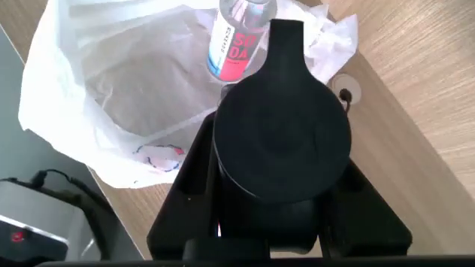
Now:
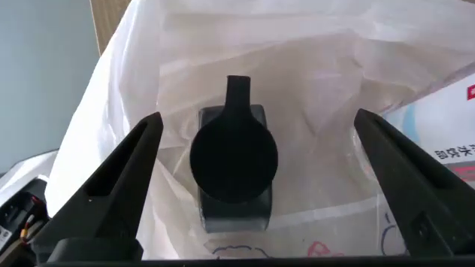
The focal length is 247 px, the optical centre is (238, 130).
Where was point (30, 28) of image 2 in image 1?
out of view
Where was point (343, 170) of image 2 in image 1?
[210, 91]
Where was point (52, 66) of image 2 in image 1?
out of view
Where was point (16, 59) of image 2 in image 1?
out of view
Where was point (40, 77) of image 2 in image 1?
out of view
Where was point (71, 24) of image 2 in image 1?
out of view
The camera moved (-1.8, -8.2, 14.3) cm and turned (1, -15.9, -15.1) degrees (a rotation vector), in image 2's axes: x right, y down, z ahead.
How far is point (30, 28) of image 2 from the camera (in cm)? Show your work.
Same point in image 1: out of view, so can't triangulate
Depth by eye ≈ 82.9 cm
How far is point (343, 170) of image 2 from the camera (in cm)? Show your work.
Same point in image 1: (210, 91)
Lens distortion: small
Without the rotation = (210, 91) rotated by (-1, 15.9, 15.1) degrees = (289, 98)
Parallax in y = 98 − 170 = -72 px
Pixels from centre = 98 − 130 = -32 px
Depth = (focal length × move down − pixels from centre × move ahead) / parallax = (247 × (-8.2) − (-32) × 14.3) / (-72) = (-2025.4 − (-457.6)) / (-72) = -1567.8 / (-72) = 21.8 cm
